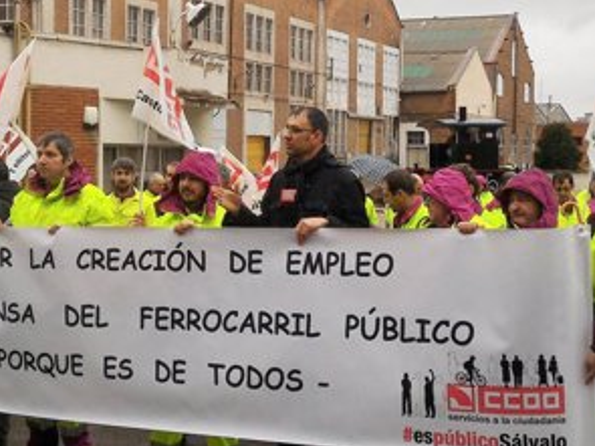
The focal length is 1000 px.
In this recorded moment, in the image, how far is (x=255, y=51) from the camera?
34.3m

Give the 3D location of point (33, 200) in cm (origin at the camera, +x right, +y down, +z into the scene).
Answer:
(-174, -15, 658)

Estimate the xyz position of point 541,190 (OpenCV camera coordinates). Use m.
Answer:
(1.31, -0.17, 5.37)

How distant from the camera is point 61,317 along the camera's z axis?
609 centimetres

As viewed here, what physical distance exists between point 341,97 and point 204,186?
35.5m

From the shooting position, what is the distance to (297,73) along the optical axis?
3746 centimetres

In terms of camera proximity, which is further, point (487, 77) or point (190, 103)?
point (487, 77)

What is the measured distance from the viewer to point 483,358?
16.7ft

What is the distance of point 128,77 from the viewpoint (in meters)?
22.5

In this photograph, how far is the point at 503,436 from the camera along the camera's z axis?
502 centimetres

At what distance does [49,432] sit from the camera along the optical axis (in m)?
6.55

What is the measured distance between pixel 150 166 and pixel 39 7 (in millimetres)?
4805

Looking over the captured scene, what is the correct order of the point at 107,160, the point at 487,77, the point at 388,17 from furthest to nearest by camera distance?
the point at 487,77
the point at 388,17
the point at 107,160

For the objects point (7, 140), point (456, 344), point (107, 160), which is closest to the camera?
point (456, 344)

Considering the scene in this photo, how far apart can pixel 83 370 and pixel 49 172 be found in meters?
1.30

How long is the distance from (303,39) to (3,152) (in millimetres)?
29045

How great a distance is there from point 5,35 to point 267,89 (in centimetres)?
1662

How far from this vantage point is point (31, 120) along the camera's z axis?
66.3 ft

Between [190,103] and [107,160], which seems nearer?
[107,160]

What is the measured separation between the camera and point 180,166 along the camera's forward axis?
625 centimetres

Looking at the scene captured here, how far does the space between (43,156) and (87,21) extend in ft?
67.0

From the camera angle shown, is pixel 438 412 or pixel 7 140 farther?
pixel 7 140

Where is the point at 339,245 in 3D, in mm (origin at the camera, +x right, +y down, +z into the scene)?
(228, 119, 5382)
